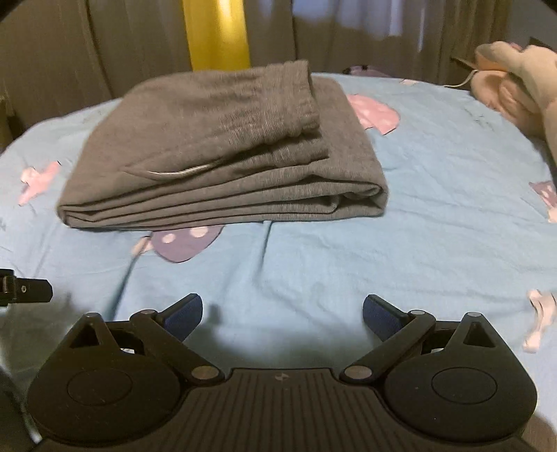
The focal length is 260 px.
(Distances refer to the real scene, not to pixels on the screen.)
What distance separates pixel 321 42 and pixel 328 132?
3.207 feet

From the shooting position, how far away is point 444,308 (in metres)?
0.16

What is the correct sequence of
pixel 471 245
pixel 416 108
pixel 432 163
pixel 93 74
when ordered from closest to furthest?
pixel 471 245, pixel 432 163, pixel 416 108, pixel 93 74

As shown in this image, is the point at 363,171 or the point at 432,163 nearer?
the point at 363,171

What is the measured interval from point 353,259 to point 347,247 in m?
0.01

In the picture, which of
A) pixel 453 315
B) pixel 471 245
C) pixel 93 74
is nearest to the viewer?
pixel 453 315

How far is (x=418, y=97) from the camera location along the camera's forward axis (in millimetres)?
374

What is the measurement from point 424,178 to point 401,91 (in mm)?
282

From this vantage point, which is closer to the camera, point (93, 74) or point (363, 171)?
point (363, 171)

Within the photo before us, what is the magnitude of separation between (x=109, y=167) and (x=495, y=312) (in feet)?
1.19

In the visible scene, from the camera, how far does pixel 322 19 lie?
2.564ft

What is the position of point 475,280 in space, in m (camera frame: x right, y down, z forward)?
(0.156, 0.035, 0.166)

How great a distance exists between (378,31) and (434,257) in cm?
118.4

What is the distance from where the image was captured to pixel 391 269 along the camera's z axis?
7.06 inches

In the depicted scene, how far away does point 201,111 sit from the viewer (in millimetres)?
247

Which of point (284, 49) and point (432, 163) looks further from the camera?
point (284, 49)

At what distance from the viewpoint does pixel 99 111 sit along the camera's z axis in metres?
0.43

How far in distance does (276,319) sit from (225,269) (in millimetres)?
55

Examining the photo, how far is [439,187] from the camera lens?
0.23 meters

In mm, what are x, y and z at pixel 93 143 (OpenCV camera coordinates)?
(-212, -105, 217)

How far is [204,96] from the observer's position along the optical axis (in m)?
0.25

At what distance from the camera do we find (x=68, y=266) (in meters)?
0.19

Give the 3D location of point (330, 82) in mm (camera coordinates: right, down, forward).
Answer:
(62, -205, 295)
